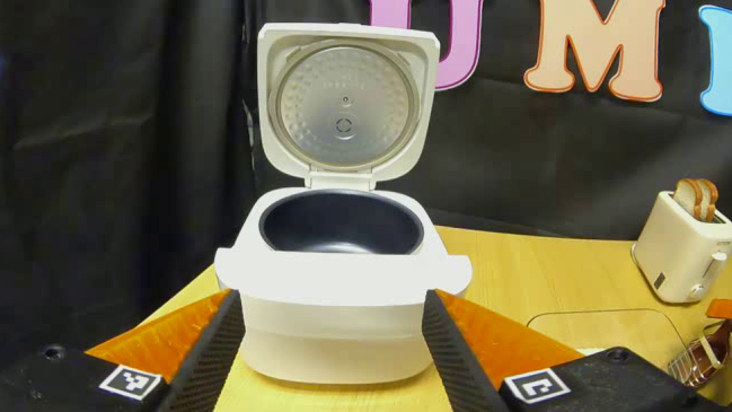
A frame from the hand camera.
The rice cooker at 342,287 has a depth from the camera of 26cm.
The dark inner pot at 342,225 has a depth from the camera of 48cm.
The spot at pixel 449,124 has a depth from the camera of 73cm.
The spot at pixel 508,146 has a depth from the camera of 71cm.
The spot at pixel 384,166 has a depth from the camera of 48cm.
